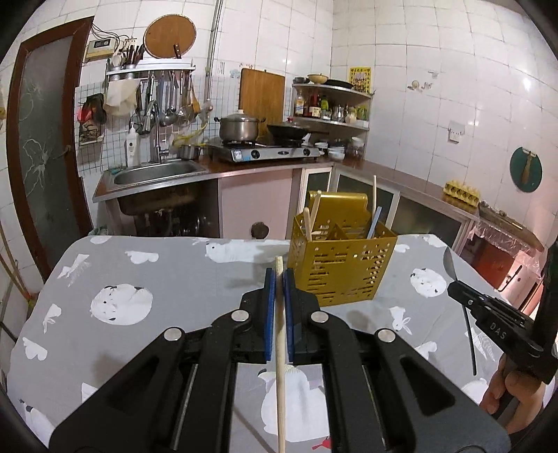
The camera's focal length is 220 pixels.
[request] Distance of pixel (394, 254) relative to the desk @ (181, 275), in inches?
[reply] 18.6 inches
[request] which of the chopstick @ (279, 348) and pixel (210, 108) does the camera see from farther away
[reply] pixel (210, 108)
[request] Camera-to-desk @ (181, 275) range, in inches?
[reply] 13.9 inches
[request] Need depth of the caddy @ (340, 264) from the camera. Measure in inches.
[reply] 11.5 inches
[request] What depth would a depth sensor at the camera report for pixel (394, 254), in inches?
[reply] 18.5 inches
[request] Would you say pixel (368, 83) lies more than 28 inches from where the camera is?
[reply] yes
